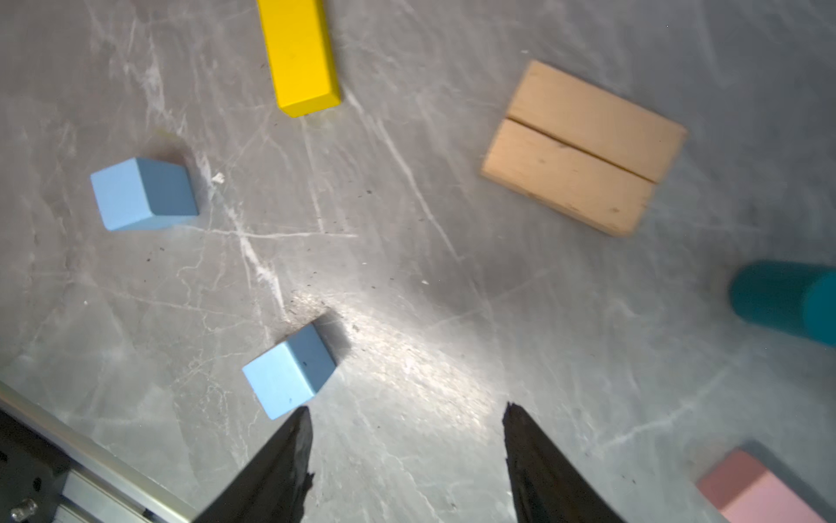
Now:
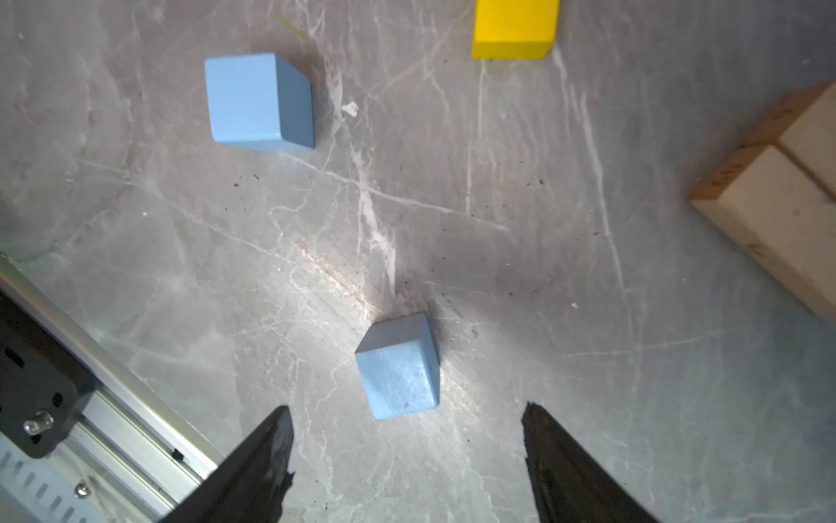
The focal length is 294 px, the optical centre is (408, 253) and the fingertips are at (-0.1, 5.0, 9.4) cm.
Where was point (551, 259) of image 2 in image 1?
[395, 250]
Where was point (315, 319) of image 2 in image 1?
[230, 352]
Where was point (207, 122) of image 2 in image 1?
[101, 219]
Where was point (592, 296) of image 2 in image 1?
[436, 270]
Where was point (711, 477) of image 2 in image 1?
[587, 402]
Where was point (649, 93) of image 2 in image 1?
[424, 105]
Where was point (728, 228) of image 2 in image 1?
[510, 186]
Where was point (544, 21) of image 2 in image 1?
[321, 80]
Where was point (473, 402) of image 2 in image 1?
[371, 391]
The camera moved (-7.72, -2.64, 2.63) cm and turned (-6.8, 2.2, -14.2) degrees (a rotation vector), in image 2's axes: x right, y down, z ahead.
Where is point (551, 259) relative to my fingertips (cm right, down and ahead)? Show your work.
Same point in image 1: (395, 250)
Lens distortion: small
Without the rotation = (395, 250) rotated by (6.8, -2.2, 14.2) degrees = (389, 211)
Disparity in x = 389 - 551 = -162 px
Pixels from centre = 389 - 408 = -19 px
Depth = (focal length * move right - pixels from centre * move ahead) / disparity = (294 * (-7.72) - (-19) * 2.63) / (-162) = (-2269.68 - (-49.97)) / (-162) = -2219.71 / (-162) = 13.7 cm
Right of the camera = (x - centre x) * depth / focal length = (551 - 408) * 13.7 / 294 = 6.7 cm
Down from the camera = (y - centre y) * depth / focal length = (259 - 253) * 13.7 / 294 = 0.3 cm
Offset = (right, down, depth) - fingertips = (6.7, 0.3, 13.7) - (-0.1, 5.0, 9.4) = (6.8, -4.7, 4.3) cm
Between the fingers? no
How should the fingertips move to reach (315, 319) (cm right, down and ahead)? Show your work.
Same point in image 1: (230, 352)
Lens distortion: small
Without the rotation = (230, 352) rotated by (6.8, -2.2, 14.2) degrees = (204, 269)
Disparity in x = 204 - 315 = -111 px
Pixels from centre = 204 - 408 = -204 px
Depth = (focal length * move right - pixels from centre * move ahead) / disparity = (294 * (-7.72) - (-204) * 2.63) / (-111) = (-2269.68 - (-536.52)) / (-111) = -1733.16 / (-111) = 15.6 cm
Right of the camera ~ -4.9 cm
Down from the camera ~ 3.3 cm
Offset = (right, down, depth) - fingertips = (-4.9, 3.3, 15.6) - (-0.1, 5.0, 9.4) = (-4.8, -1.7, 6.2) cm
Between the fingers? no
